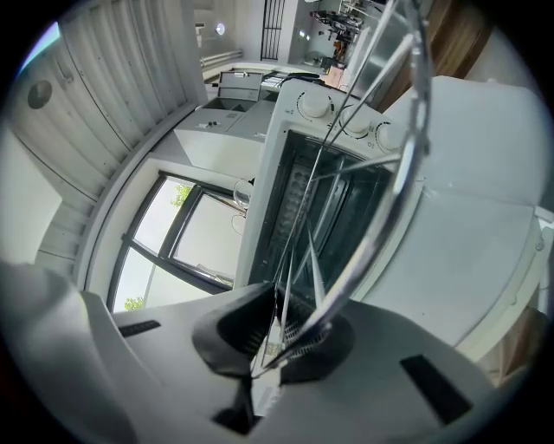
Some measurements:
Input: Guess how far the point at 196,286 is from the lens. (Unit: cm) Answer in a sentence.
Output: From the viewpoint of this photo, the point at 196,286 is 94.4 centimeters away.
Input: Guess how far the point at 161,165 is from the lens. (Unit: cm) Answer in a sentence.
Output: From the viewpoint of this photo, the point at 161,165 is 117.2 centimeters away.
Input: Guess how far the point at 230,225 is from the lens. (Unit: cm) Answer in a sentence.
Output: From the viewpoint of this photo, the point at 230,225 is 143.1 centimeters away.
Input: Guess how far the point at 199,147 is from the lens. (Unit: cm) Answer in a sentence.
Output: From the viewpoint of this photo, the point at 199,147 is 82.3 centimeters away.
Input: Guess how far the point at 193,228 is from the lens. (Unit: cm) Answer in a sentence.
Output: From the viewpoint of this photo, the point at 193,228 is 125.1 centimeters away.
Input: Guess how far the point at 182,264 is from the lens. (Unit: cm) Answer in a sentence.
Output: From the viewpoint of this photo, the point at 182,264 is 106.6 centimeters away.
